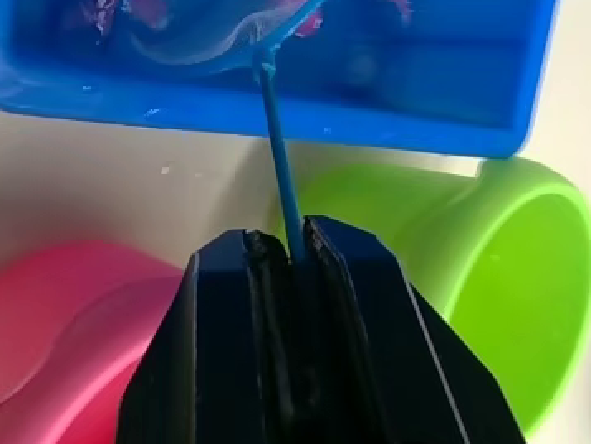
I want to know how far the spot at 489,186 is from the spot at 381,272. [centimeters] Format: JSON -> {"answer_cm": 16.4}
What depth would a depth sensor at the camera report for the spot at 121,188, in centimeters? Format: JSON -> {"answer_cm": 21.9}
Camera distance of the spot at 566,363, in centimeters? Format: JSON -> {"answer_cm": 27.6}
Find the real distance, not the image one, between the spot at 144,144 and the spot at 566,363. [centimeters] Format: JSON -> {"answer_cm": 19.2}
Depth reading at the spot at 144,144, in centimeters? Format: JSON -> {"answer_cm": 22.1}
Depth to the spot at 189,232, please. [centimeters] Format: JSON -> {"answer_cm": 24.1}
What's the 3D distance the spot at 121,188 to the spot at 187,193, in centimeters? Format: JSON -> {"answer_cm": 2.7}
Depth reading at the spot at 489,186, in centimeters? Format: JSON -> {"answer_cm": 22.6}
